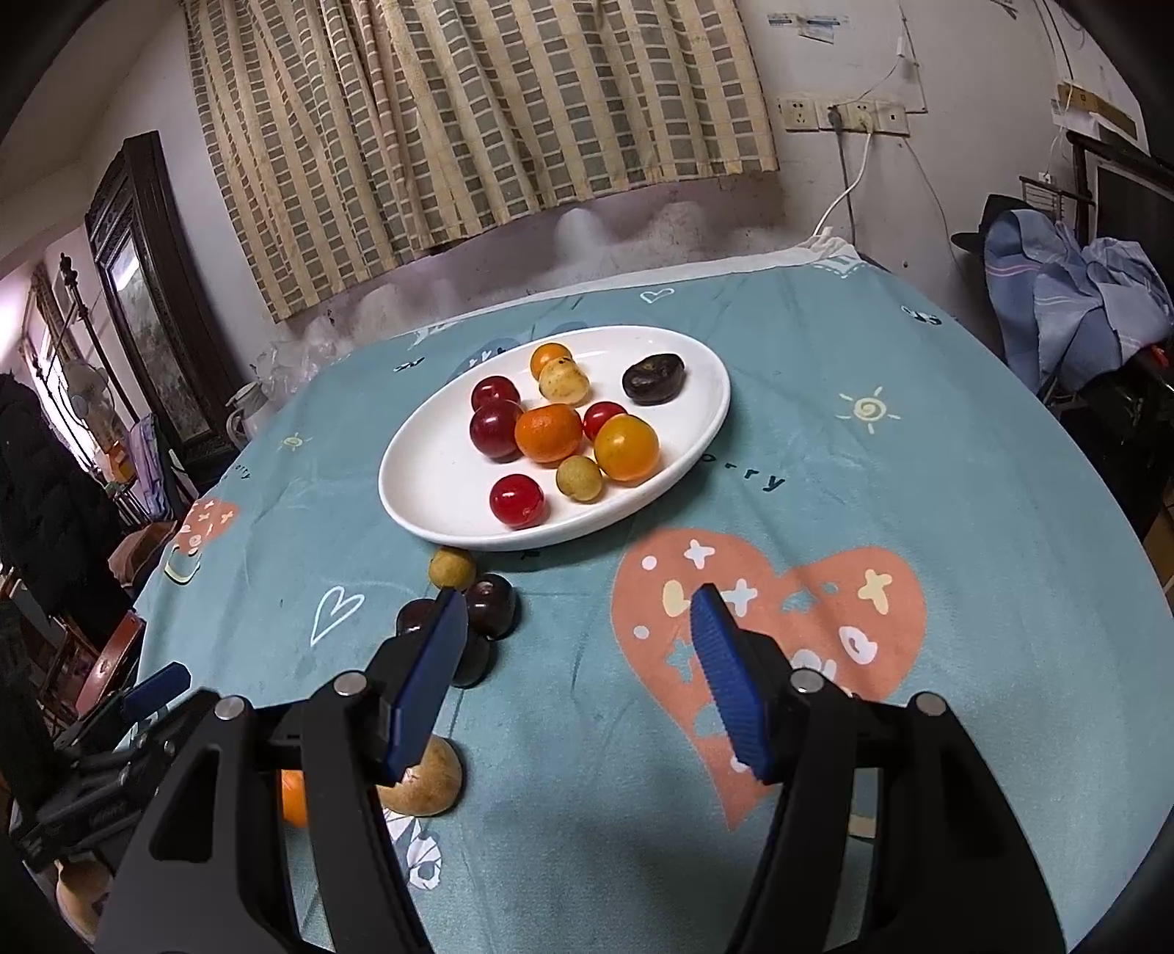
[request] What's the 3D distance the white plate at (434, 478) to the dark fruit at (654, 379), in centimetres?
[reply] 17.9 centimetres
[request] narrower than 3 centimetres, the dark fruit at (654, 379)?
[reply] no
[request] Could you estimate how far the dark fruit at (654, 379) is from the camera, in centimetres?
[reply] 31.3 centimetres
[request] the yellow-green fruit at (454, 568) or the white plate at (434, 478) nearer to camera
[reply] the yellow-green fruit
